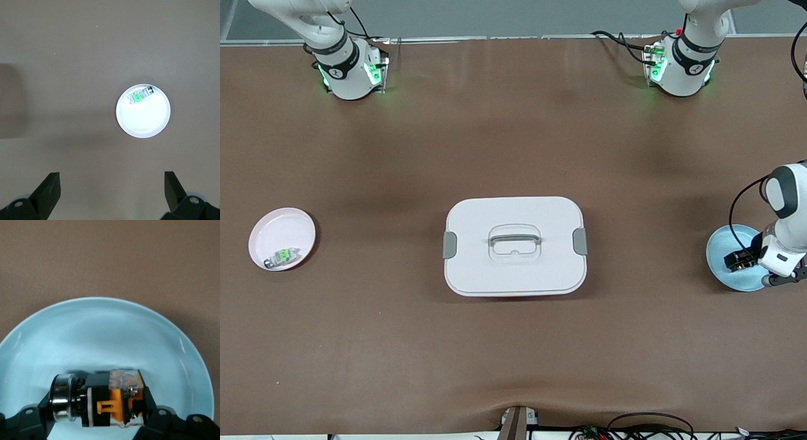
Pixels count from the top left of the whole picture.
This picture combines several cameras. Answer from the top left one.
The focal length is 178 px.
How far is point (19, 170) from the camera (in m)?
0.638
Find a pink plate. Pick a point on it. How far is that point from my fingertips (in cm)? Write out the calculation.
Where the fingertips would meet: pixel (112, 175), depth ≈ 16.4 cm
Pink plate: pixel (146, 121), depth ≈ 61.9 cm
Ahead = object depth - fingertip depth = 61.9 - 16.4 = 45.5 cm
Right of the fingertips ≈ 8.8 cm
Down from the fingertips ≈ -2.3 cm
Total distance = sqrt(ahead^2 + right^2 + down^2) = sqrt(45.5^2 + 8.8^2 + (-2.3)^2) = 46.4 cm
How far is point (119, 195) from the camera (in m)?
0.658
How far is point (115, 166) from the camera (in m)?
0.643
